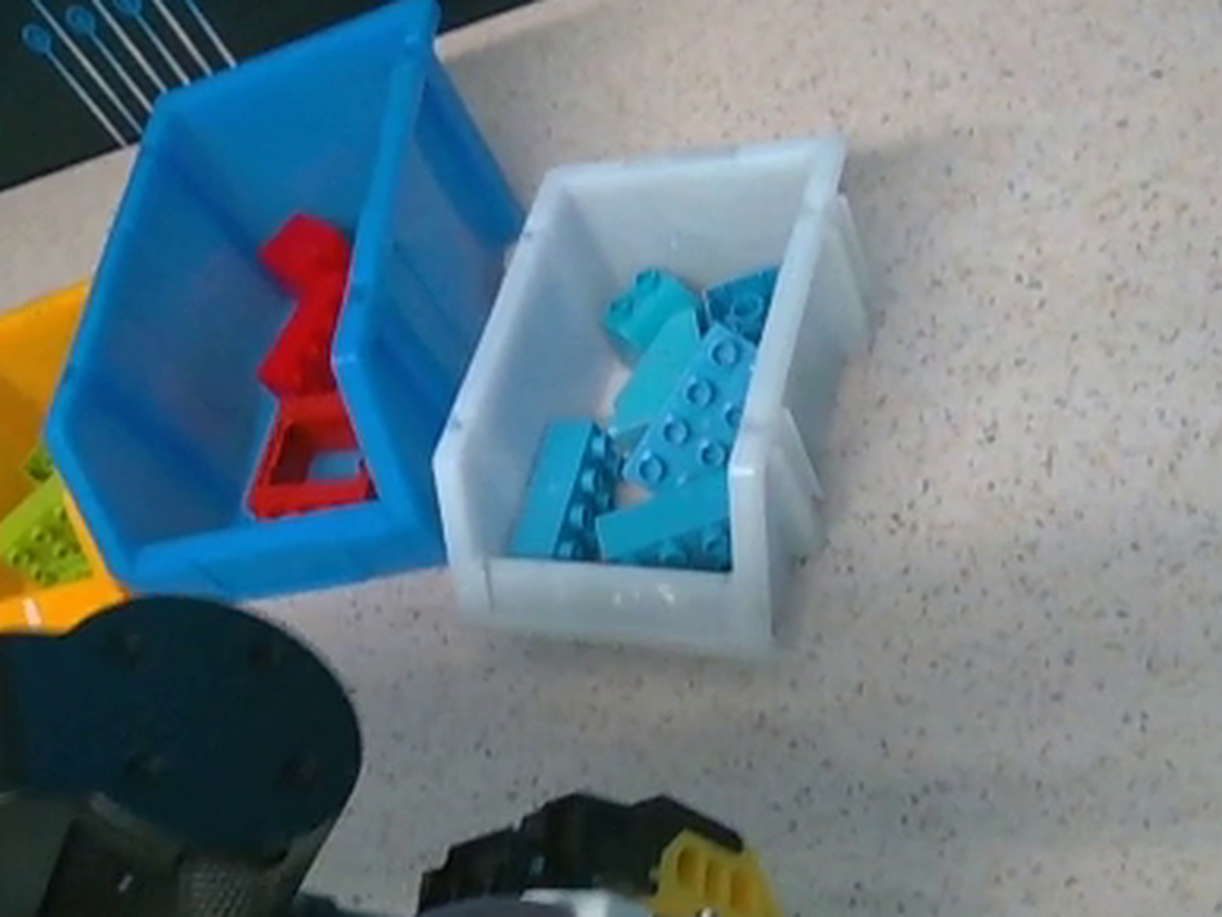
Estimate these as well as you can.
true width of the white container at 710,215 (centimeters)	12.9
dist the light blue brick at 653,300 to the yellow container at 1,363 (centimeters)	35.4
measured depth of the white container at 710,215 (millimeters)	469
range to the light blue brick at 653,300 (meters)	0.494
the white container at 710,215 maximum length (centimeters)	18.4
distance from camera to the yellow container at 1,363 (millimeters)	643
